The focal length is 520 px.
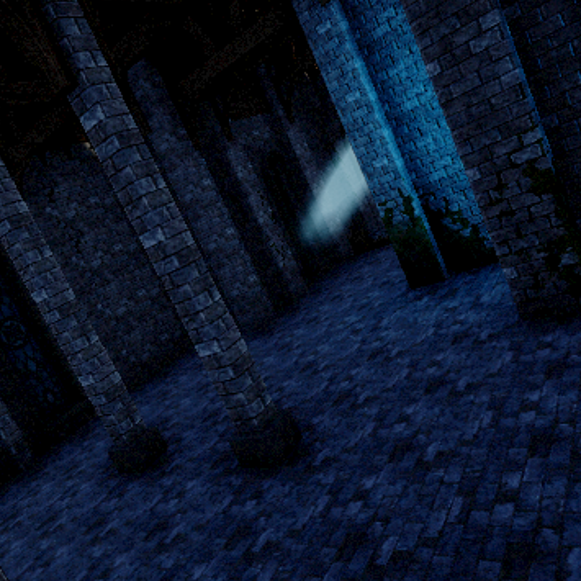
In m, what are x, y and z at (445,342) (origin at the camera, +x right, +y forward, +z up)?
(2.45, 8.71, -0.87)

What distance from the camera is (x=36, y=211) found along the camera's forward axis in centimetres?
1366

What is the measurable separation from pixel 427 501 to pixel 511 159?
4.76m

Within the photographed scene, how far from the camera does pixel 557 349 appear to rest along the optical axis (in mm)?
7057

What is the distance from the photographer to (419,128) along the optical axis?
1133 cm

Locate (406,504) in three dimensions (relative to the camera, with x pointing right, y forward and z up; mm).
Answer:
(1130, 5266, -2144)

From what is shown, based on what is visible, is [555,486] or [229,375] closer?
[555,486]

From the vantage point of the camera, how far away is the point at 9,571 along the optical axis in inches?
284

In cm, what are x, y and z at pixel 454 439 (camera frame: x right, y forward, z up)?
(180, 603, -169)

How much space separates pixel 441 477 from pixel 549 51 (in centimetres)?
562

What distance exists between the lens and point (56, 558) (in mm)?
7028

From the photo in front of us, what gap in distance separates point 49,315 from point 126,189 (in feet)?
10.5

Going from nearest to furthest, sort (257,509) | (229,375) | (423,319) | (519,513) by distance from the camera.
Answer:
(519,513) < (257,509) < (229,375) < (423,319)

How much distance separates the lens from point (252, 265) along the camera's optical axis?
15.2 meters

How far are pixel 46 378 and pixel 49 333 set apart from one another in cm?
121

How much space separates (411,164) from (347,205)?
9949 millimetres

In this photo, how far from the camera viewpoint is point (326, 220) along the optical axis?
1937 centimetres

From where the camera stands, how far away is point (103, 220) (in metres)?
15.4

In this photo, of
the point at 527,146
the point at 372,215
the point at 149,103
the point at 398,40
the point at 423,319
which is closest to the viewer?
the point at 527,146

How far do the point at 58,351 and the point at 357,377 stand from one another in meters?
8.45

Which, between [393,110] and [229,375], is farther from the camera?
[393,110]

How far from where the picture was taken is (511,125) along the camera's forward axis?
7.38 m

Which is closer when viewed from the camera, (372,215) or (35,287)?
(35,287)
